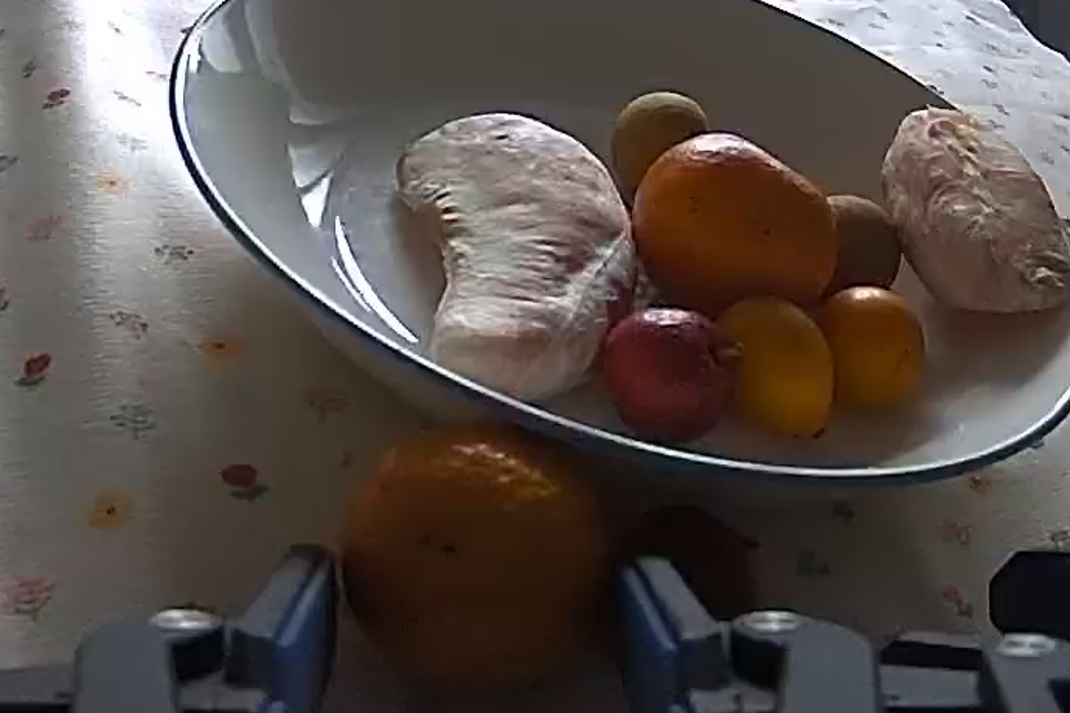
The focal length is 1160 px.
Question: Sweeping a ruler's edge top-to-bottom across the picture, which object does it meet first, the red fruit near (663, 362) or the large orange near (732, 222)?
Answer: the large orange

Question: When adding a border on one side to centre the large orange near (732, 222), which side is left without a border, left or right?
Answer: left

